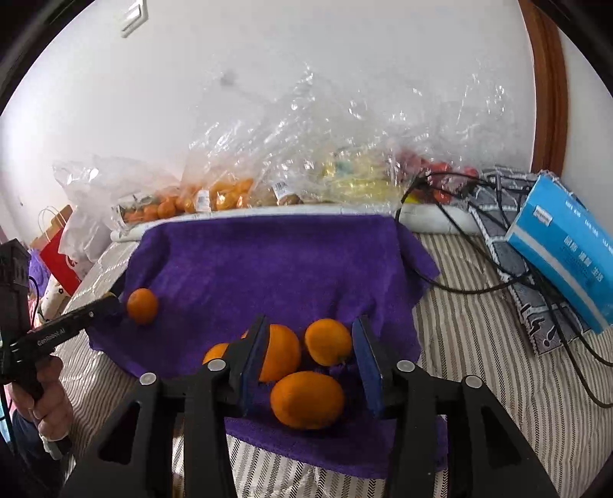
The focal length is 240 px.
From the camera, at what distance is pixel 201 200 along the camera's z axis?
372 millimetres

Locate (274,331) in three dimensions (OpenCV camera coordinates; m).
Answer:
(-0.023, 0.045, 0.144)

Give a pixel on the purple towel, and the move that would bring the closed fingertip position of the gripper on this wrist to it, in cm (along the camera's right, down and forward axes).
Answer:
[276,264], offset (-3.8, -3.2, 11.7)

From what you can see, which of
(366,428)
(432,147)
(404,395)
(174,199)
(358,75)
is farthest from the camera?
(174,199)

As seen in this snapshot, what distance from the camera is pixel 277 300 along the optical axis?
0.211 m

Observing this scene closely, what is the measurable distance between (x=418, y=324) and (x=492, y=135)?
0.330 meters

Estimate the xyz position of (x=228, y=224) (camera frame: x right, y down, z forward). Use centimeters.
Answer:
(-10.3, -4.6, 28.1)

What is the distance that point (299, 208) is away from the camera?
10.46 inches

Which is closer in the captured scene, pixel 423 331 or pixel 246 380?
pixel 246 380

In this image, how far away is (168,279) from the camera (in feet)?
0.869

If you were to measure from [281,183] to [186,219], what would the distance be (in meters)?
0.151

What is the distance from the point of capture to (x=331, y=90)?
0.952 feet

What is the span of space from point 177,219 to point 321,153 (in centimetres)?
23.7

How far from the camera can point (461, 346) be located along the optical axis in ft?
0.479

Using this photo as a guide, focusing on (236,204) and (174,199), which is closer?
(236,204)

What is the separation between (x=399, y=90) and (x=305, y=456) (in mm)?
440

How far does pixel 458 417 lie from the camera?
54 millimetres

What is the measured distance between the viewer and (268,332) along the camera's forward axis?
11.0 cm
